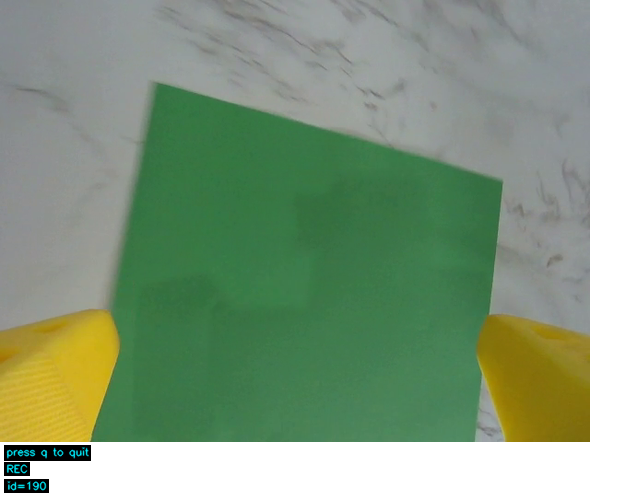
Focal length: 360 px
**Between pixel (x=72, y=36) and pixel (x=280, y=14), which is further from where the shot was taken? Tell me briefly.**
Pixel (x=280, y=14) is more distant.

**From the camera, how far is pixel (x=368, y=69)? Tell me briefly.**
That's 0.182 m.

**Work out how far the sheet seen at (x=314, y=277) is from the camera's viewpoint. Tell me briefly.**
It's 0.169 m away.

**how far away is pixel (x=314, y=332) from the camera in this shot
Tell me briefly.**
Looks like 0.168 m.

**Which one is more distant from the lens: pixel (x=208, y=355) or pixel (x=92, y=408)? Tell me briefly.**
Probably pixel (x=208, y=355).

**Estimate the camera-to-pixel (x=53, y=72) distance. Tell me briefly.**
Roughly 0.135 m.

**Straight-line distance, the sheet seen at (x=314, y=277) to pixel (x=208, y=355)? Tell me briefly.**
Around 0.057 m, point to point.

